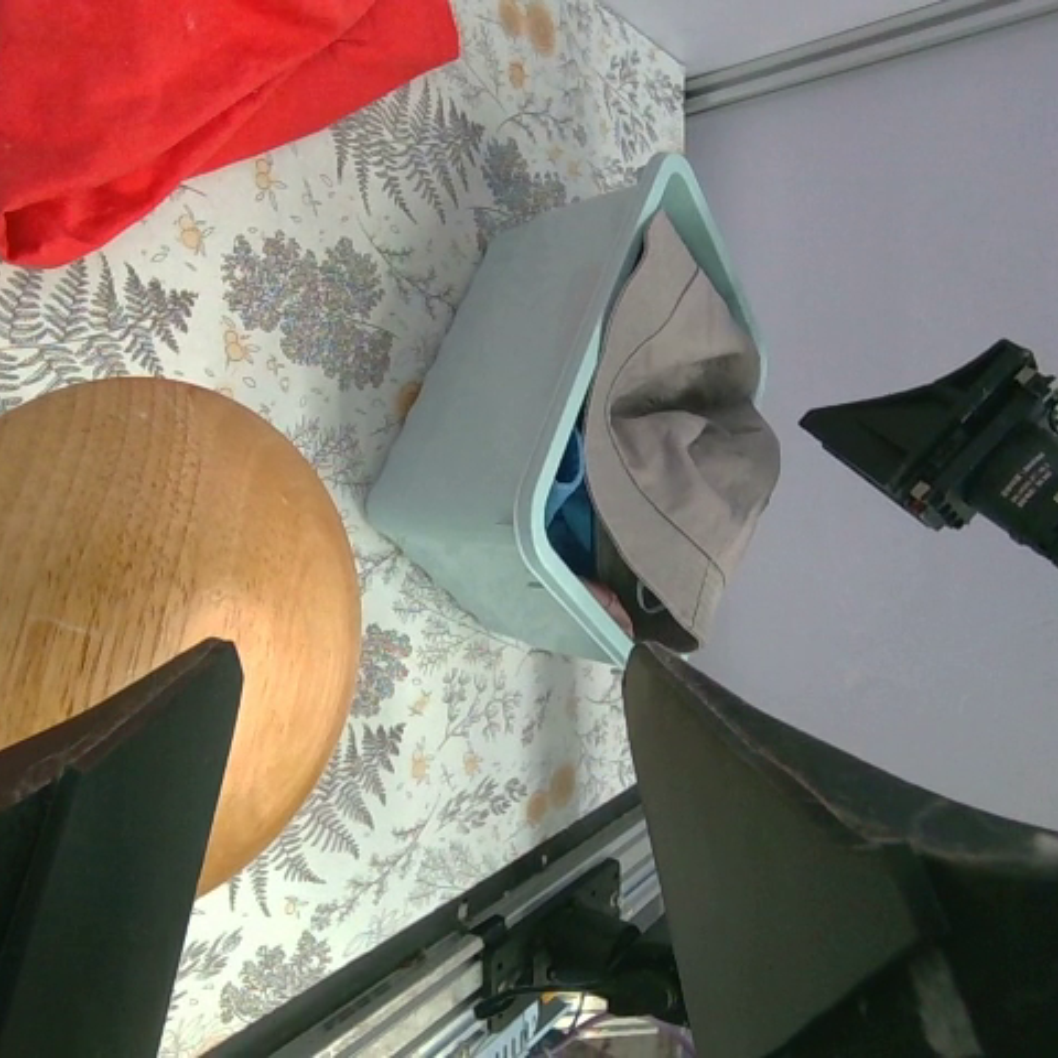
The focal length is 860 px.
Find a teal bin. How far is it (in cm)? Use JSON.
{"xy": [459, 490], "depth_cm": 47.6}
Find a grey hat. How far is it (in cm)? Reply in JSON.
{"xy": [679, 450], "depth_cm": 52.7}
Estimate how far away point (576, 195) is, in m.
0.71
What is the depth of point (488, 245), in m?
0.62
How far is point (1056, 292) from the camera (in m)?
0.73
